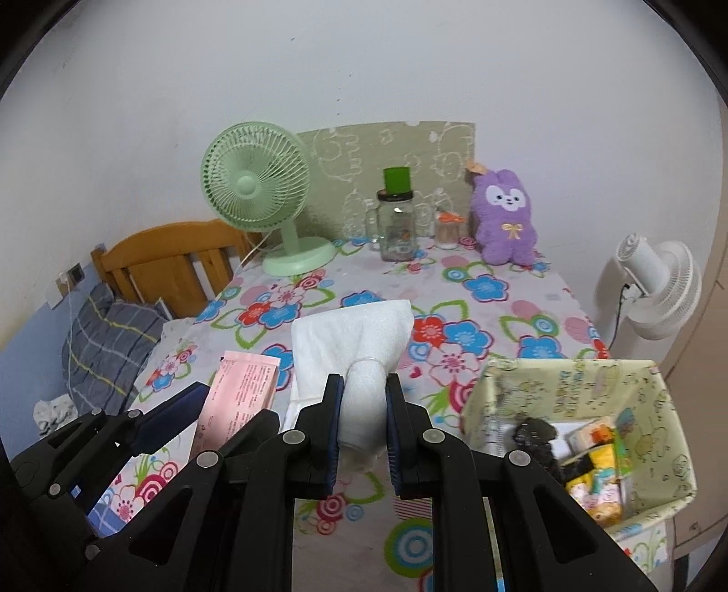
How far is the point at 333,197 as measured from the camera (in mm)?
643

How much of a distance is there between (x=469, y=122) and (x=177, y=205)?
839mm

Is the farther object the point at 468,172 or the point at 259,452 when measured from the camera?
the point at 468,172

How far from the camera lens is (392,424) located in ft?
0.290

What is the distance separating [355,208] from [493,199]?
12.82 inches

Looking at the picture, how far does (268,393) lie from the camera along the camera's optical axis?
0.444 ft

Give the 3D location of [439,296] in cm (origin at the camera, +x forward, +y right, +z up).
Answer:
(45.0, 12.8, 2.6)

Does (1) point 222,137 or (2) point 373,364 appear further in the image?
(1) point 222,137

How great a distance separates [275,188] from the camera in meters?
0.429

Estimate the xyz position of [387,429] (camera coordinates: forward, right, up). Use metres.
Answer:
(0.098, 0.010, -0.044)

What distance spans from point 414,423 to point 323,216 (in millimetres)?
660

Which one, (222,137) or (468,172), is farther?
(468,172)

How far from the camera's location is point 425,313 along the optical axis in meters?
0.417

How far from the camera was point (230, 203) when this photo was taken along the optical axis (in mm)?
442

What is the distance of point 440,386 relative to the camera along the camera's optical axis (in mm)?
307

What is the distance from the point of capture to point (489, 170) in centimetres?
52.6

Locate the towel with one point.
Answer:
(355, 339)

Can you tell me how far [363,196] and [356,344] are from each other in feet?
1.874
